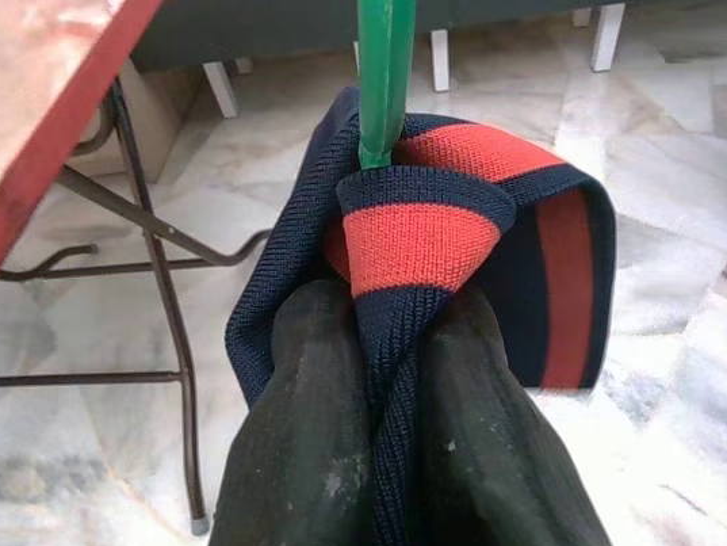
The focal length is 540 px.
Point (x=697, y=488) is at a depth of 73.0 cm.
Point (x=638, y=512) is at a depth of 72.1 cm.
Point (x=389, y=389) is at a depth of 7.0 cm.
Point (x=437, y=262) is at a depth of 7.3 cm.
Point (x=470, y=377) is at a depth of 6.6 cm.
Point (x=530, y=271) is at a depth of 10.4 cm.
